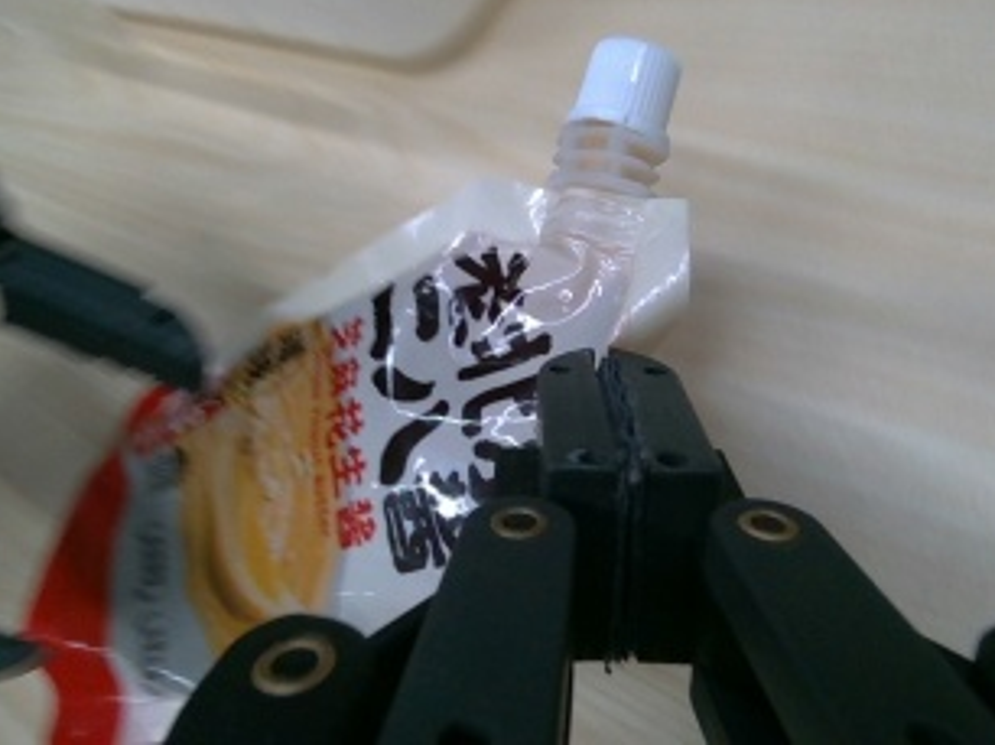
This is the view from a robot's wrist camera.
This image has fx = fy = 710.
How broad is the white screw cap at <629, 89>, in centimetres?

about 1.3 centimetres

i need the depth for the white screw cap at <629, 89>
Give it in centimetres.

about 10.0 centimetres

